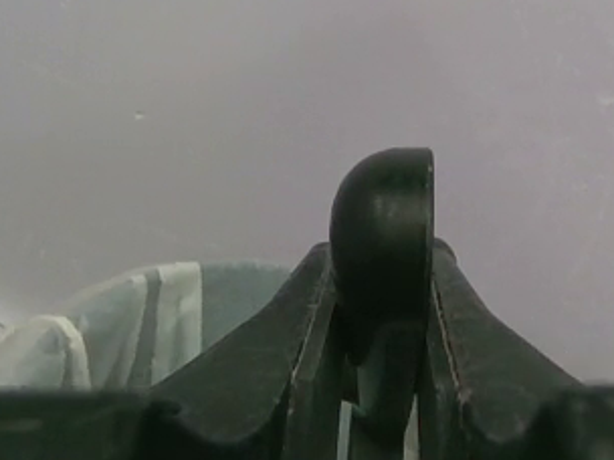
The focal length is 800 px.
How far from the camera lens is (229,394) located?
82 millimetres

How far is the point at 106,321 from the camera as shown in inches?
13.94

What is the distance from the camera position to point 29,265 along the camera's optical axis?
25.93 inches

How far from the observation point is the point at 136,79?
21.51 inches

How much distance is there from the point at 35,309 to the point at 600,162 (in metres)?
0.46

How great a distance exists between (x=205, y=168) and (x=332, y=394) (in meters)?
0.47

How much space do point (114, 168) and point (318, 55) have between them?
183 millimetres

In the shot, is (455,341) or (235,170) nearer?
(455,341)

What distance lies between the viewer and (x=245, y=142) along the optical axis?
543mm

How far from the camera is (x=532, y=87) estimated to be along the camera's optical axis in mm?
462

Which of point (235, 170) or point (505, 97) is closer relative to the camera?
point (505, 97)

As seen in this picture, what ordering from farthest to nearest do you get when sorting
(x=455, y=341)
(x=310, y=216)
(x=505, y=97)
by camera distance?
(x=310, y=216), (x=505, y=97), (x=455, y=341)

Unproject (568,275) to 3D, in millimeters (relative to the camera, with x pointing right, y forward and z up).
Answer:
(174, 515, -30)

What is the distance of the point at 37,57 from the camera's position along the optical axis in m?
0.56

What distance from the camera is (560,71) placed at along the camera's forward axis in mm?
452

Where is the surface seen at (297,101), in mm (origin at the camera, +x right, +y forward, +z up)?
(-5, 516, 84)

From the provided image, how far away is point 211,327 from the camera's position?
0.41 m

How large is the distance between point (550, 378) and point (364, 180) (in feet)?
0.12

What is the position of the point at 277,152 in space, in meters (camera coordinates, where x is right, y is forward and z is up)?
(-0.019, 0.539, 0.053)

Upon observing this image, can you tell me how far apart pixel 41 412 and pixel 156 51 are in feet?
1.70

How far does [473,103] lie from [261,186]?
161 mm

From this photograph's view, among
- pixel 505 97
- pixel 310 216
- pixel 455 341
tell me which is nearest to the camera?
pixel 455 341
